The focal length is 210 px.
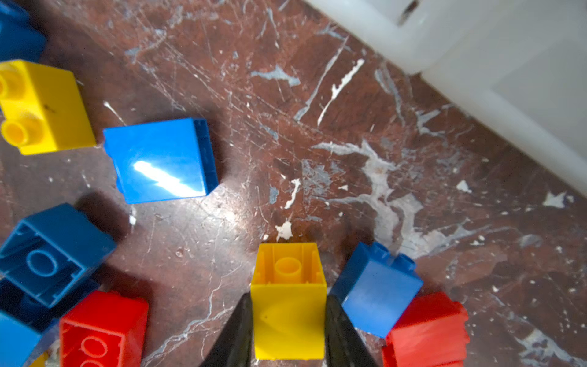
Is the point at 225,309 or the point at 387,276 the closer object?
the point at 387,276

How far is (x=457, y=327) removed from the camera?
111mm

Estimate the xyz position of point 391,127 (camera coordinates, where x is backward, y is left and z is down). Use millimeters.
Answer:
(-99, -50, -25)

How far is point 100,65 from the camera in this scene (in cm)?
9.3

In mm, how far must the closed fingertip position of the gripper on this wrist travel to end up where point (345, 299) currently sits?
32

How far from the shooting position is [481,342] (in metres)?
0.134

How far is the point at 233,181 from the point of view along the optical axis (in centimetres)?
10.6

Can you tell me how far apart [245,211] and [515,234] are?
0.487ft

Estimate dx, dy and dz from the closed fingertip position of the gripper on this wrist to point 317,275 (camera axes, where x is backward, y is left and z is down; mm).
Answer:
(4, -13, -13)

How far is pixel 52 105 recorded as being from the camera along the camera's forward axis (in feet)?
0.275

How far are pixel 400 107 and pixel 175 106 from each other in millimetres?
105

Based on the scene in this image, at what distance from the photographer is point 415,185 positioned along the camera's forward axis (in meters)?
0.106

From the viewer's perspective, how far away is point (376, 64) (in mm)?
92

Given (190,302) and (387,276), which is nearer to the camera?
(387,276)

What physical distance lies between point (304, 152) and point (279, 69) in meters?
0.037

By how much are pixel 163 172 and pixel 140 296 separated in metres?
0.086

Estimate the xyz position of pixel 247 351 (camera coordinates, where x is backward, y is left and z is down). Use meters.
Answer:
(-0.082, 0.016, 0.062)

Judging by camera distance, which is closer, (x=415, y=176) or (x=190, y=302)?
(x=415, y=176)

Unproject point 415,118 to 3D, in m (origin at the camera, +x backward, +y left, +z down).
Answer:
(-0.098, -0.061, -0.029)

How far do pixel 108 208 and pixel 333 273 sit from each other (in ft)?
0.422

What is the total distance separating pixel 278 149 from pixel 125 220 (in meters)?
0.091

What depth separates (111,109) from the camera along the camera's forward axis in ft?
0.320

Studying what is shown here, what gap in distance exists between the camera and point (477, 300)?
0.125 m

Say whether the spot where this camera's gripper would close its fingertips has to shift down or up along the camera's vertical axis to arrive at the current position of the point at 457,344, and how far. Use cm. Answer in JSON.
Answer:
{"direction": "down", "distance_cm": 3.2}

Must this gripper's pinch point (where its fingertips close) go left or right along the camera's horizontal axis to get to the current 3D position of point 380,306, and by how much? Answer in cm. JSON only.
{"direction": "right", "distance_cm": 4.8}
